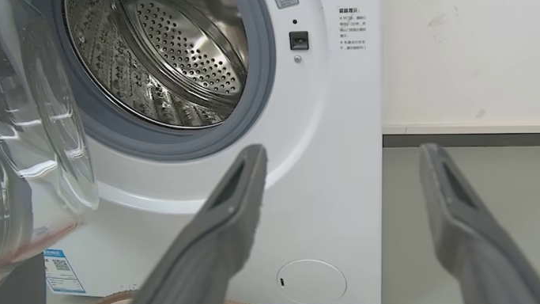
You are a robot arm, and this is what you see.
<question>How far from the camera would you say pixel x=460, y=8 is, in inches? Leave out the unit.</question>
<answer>35.3</answer>
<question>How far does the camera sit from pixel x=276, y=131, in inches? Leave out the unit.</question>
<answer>20.8</answer>
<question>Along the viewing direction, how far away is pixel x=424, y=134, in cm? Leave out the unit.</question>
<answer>106.8</answer>
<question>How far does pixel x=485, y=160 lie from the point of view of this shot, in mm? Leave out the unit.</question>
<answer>998</answer>
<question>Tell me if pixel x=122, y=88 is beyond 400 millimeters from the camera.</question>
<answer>Yes.</answer>
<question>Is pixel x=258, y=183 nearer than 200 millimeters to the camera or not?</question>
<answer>Yes.</answer>
